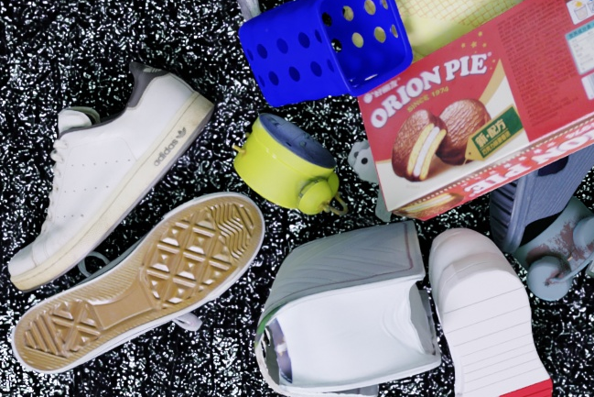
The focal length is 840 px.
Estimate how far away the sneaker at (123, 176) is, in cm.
74.8
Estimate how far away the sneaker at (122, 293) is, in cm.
76.8
